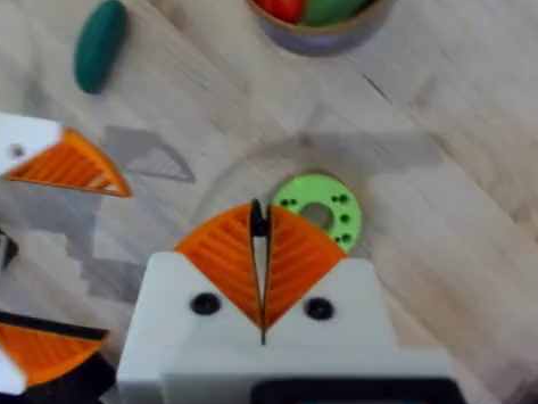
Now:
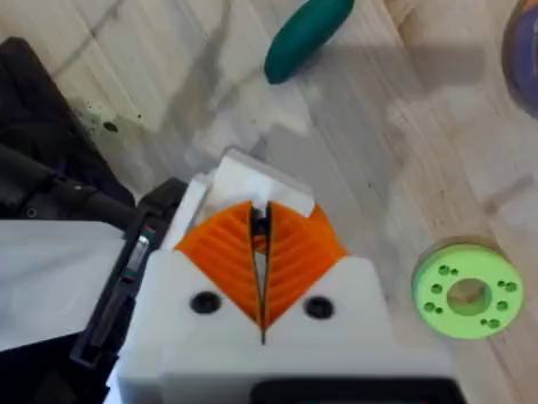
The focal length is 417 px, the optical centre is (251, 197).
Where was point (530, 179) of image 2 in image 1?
[323, 104]
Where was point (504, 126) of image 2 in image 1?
[283, 69]
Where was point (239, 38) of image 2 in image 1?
[54, 67]
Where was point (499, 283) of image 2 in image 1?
[334, 200]
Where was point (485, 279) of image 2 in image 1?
[320, 200]
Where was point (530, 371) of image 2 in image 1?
[404, 275]
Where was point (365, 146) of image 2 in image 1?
[184, 121]
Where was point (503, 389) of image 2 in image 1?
[390, 302]
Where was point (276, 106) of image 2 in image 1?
[102, 112]
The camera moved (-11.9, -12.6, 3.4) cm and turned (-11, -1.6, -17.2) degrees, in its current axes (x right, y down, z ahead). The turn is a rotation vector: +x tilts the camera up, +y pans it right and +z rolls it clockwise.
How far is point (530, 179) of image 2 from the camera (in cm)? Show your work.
In image 1: (323, 104)
Lens distortion: small
Corrected for the turn = (323, 104) rotated by (11, 1.6, 17.2) degrees = (378, 45)
Disparity in x = 378 - 530 = -152 px
Pixels from centre = 378 - 251 = 127 px
Depth = (focal length * move right - pixels from centre * move ahead) / disparity = (417 * (-11.9) - 127 * 3.4) / (-152) = (-4962.3 - 431.8) / (-152) = -5394.1 / (-152) = 35.5 cm
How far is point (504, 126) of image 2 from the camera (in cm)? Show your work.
In image 1: (283, 69)
Lens distortion: small
Corrected for the turn = (283, 69) rotated by (11, 1.6, 17.2) degrees = (350, -6)
Disparity in x = 350 - 504 = -154 px
Pixels from centre = 350 - 251 = 99 px
Depth = (focal length * move right - pixels from centre * move ahead) / disparity = (417 * (-11.9) - 99 * 3.4) / (-154) = (-4962.3 - 336.6) / (-154) = -5298.9 / (-154) = 34.4 cm
